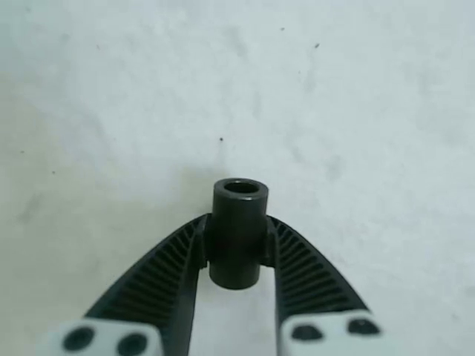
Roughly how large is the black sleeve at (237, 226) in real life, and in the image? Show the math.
True size ≈ 4.0 cm
Edges: (237, 178), (237, 289)
Size in pixels = 289 − 178 = 111 px
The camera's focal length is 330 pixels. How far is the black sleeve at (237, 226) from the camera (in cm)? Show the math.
Depth = focal length × true size ÷ size in pixels = 330 × 4.0 ÷ 111 = 11.9 cm
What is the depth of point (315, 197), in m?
0.14
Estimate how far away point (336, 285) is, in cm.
9.0
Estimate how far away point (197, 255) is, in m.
0.11
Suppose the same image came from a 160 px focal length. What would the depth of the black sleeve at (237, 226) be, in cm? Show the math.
Depth = focal length × true size ÷ size in pixels = 160 × 4.0 ÷ 111 = 5.8 cm
